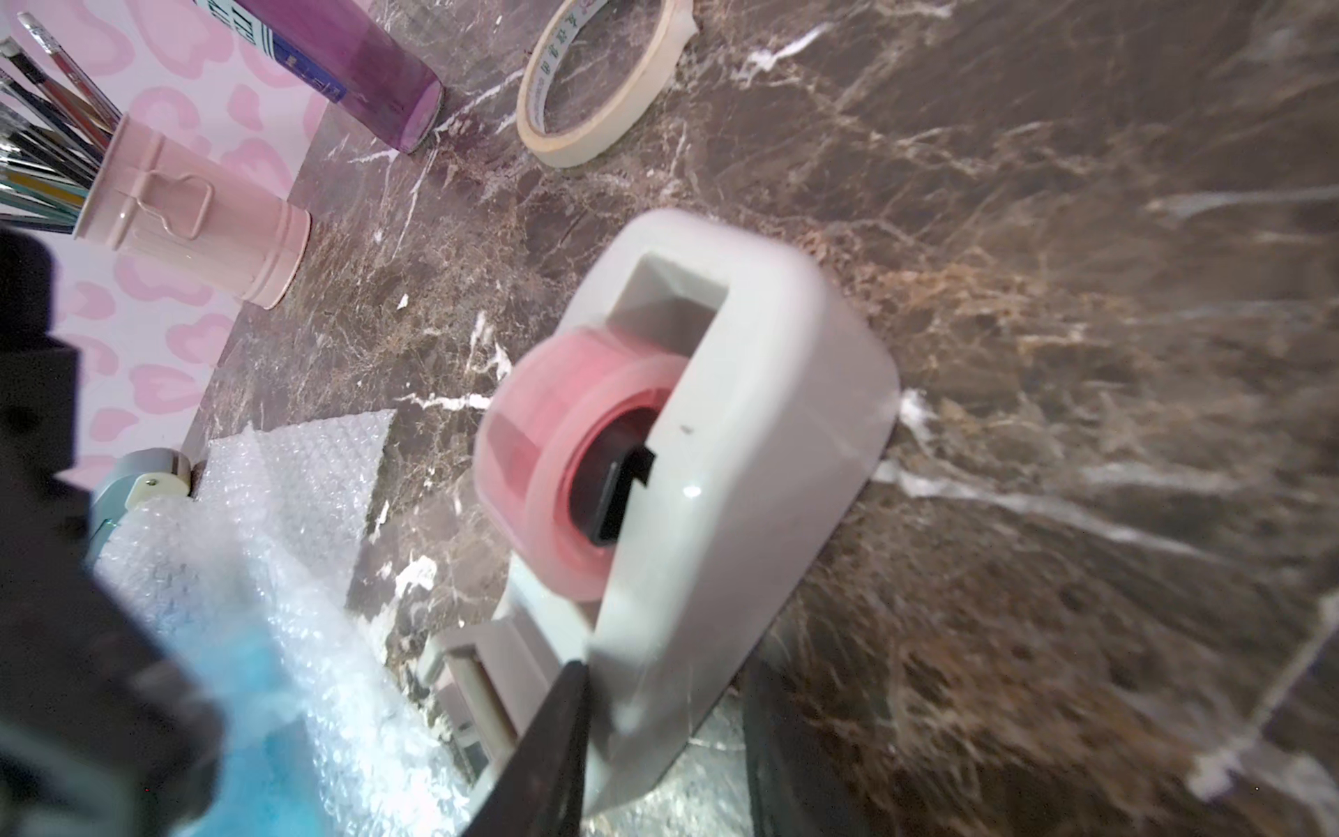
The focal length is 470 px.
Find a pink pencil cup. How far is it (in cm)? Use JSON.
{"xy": [169, 207], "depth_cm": 33.7}
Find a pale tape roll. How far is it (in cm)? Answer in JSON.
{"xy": [565, 149], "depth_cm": 19.2}
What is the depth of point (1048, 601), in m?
0.082
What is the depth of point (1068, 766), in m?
0.076
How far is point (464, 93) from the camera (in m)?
0.289
